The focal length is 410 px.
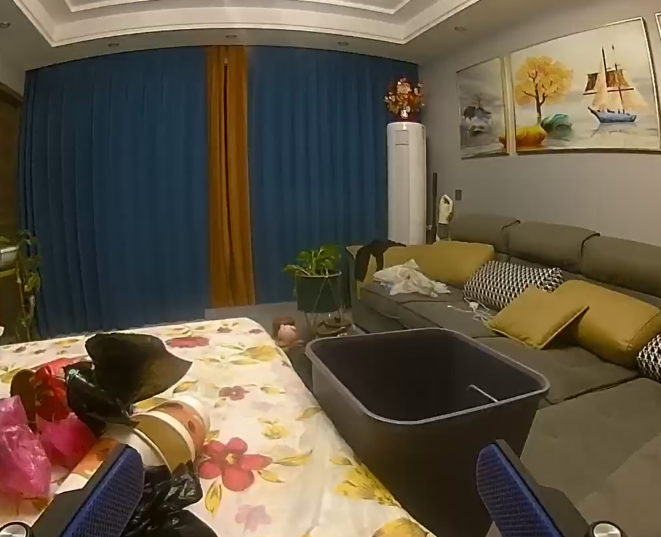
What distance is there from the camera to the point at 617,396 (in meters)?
1.121

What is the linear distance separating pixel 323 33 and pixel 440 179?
167.1cm

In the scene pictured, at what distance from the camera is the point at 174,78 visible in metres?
3.085

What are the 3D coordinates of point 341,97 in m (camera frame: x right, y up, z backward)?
(0.118, 1.581, -3.559)

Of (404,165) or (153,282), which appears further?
(404,165)

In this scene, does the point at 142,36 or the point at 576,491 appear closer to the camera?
the point at 576,491

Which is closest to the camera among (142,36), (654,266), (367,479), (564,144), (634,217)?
(367,479)

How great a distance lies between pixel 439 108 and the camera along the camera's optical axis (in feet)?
11.598

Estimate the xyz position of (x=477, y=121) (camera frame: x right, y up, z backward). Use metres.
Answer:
(1.185, 1.227, -3.056)

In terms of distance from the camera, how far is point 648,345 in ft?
4.302

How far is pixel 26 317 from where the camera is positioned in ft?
6.513

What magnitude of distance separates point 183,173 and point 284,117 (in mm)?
989

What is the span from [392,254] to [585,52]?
6.867ft

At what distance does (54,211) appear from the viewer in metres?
2.850

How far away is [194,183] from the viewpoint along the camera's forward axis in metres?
3.253

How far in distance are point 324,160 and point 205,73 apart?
1.321 meters

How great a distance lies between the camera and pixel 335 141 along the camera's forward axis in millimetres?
3589
